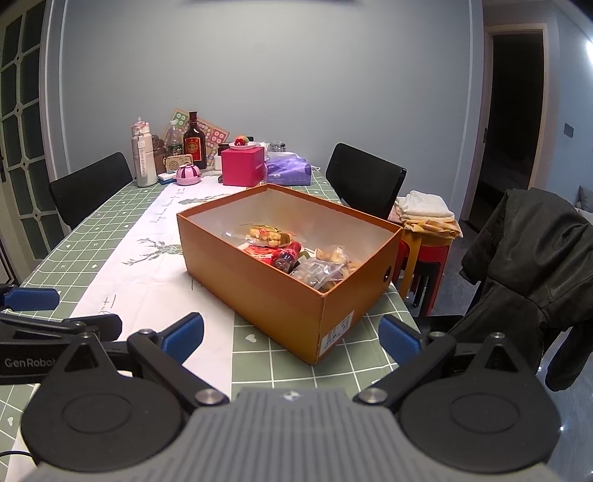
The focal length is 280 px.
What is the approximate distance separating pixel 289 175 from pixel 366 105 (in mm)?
551

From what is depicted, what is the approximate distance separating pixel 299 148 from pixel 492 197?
276.4cm

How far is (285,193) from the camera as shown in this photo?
535mm

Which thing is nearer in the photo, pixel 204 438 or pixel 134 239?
pixel 204 438

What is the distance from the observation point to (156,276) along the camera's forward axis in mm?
463

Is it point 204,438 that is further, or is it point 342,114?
point 342,114

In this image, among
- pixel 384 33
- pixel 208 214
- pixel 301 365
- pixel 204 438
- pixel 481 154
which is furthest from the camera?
pixel 481 154

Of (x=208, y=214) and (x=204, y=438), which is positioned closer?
(x=204, y=438)

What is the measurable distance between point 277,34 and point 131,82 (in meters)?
0.658

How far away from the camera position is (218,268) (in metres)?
0.383

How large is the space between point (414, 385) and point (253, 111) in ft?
3.878

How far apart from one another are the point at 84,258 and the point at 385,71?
1.292 metres

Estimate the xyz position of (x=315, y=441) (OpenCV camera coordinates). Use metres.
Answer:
(0.004, 0.035, 0.042)

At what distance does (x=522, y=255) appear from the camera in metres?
0.473

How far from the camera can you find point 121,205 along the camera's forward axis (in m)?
0.761

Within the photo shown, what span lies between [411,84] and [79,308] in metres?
1.418

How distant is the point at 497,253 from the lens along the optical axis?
54.0 centimetres

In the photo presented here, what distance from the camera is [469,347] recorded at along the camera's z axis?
7.9cm

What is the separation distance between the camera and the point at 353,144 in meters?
1.165

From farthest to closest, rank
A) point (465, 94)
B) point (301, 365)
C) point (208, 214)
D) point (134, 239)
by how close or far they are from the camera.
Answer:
point (465, 94), point (134, 239), point (208, 214), point (301, 365)

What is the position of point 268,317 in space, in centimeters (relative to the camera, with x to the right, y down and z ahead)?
(-3.1, 8.4, 34.1)

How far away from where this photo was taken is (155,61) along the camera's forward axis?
870 mm

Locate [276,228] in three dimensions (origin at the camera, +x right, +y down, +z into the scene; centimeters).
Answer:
(-3.3, -4.2, 54.5)
